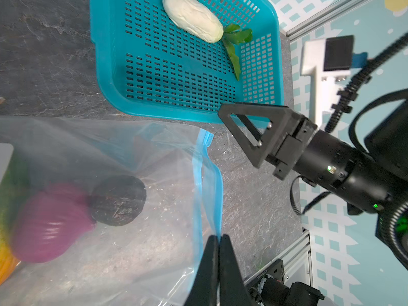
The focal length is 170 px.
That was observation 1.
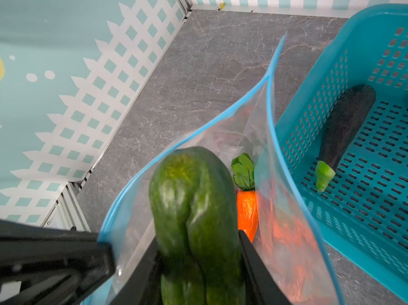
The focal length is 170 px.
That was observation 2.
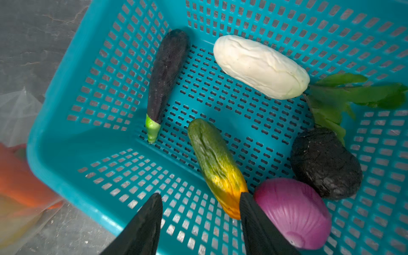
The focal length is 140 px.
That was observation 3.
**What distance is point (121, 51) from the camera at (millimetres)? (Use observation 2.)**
~535 mm

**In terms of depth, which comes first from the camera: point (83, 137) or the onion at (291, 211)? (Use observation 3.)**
the onion at (291, 211)

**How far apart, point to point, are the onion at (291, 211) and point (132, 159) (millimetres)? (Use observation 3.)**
~192 mm

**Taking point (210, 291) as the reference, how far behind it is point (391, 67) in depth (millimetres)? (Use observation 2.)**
~168 mm

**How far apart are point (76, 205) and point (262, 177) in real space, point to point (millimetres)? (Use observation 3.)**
~210 mm

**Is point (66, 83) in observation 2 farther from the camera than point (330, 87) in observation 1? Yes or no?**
yes

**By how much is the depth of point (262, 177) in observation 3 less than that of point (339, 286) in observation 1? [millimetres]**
368 mm

